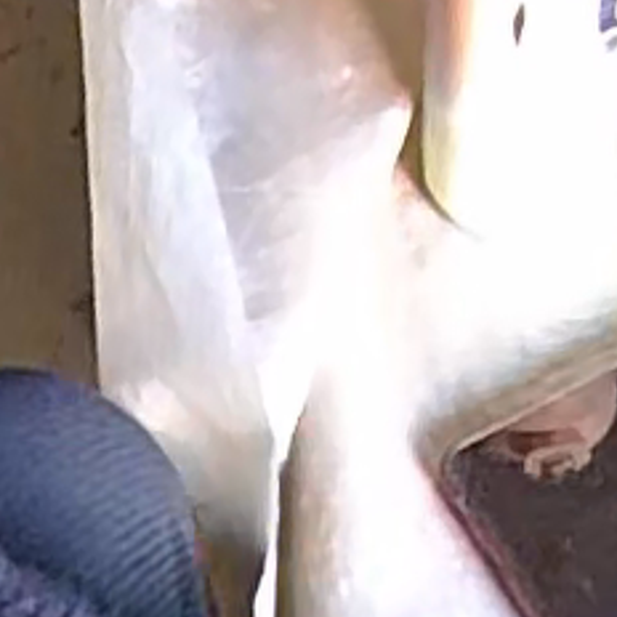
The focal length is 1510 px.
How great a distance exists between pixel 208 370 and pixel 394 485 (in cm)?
6.7

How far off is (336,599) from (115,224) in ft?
0.401

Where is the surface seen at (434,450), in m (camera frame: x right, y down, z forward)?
(0.037, 0.041, 0.443)

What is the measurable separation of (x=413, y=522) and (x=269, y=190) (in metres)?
0.119

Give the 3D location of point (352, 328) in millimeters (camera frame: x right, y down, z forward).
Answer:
(13, 6, 461)

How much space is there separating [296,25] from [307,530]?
0.590 feet

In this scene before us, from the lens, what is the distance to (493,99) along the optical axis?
0.459 m

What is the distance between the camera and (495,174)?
0.487 metres

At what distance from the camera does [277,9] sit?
518mm

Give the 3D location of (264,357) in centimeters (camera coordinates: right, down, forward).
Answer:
(-1.3, 1.4, 44.5)

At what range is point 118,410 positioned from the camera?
42.1 centimetres

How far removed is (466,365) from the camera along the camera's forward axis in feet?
1.534

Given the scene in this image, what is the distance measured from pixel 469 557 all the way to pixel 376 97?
157 millimetres

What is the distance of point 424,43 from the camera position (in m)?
0.480

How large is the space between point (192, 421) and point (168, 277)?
4.0cm

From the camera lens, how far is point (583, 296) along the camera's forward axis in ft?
1.589

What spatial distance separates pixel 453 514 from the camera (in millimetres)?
433

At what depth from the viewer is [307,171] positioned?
0.484m
